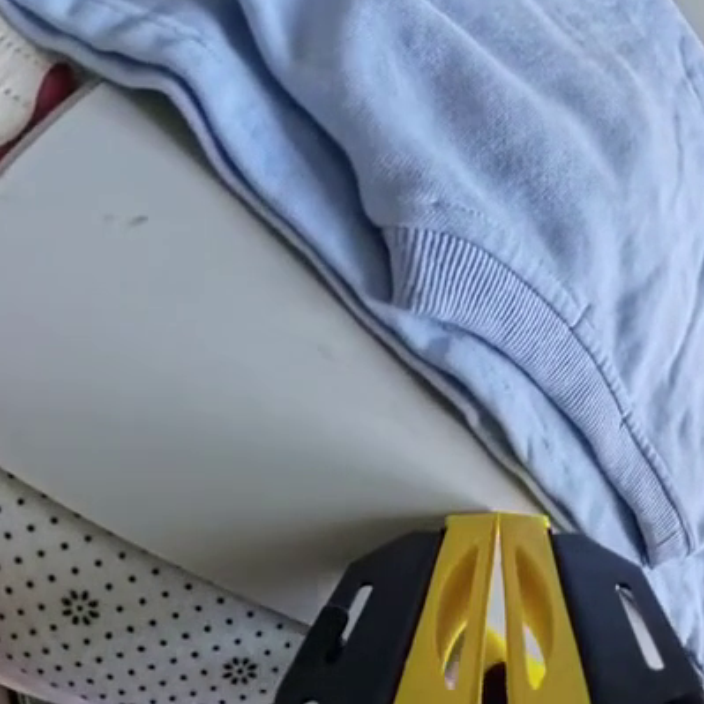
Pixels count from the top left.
The actual distance between pixel (242, 350) and pixel (699, 560) is close to two hundred eighty-nine millimetres.
In this image, the depth of pixel (304, 127) is roughly one hundred fifty-five millimetres.
The range from the camera to pixel (145, 122) is one hundred forty-four millimetres.
From the viewpoint of this photo, pixel (625, 445) is two hundred four millimetres away.
The estimated depth of pixel (242, 350) from the camera is one hundred forty-six millimetres.
